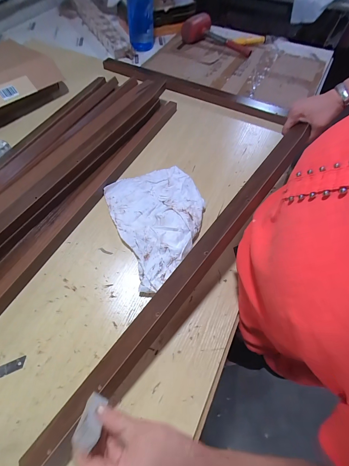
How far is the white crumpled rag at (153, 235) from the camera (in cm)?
51.1
